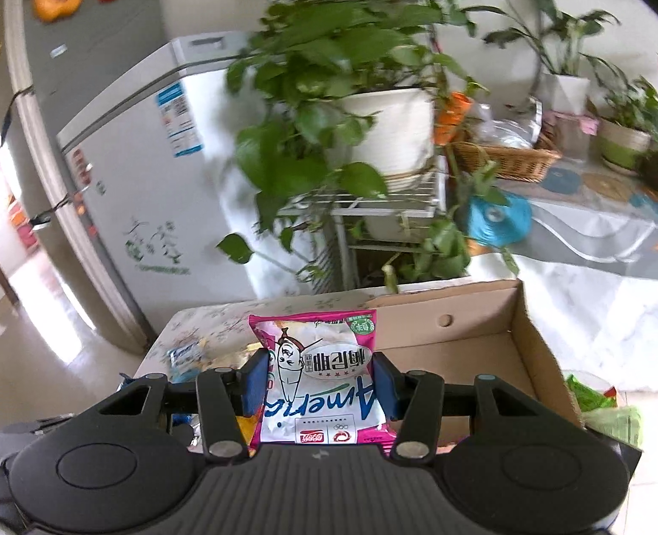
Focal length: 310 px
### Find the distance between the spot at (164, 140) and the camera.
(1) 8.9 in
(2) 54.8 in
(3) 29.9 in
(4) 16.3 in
(4)

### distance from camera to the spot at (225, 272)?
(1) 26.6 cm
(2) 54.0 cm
(2)

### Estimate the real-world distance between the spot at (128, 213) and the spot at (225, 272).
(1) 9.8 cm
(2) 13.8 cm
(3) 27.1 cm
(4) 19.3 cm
(3)

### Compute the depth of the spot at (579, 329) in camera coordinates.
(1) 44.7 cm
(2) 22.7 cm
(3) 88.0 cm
(1)

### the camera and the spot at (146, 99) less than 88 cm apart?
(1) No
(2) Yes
(2)

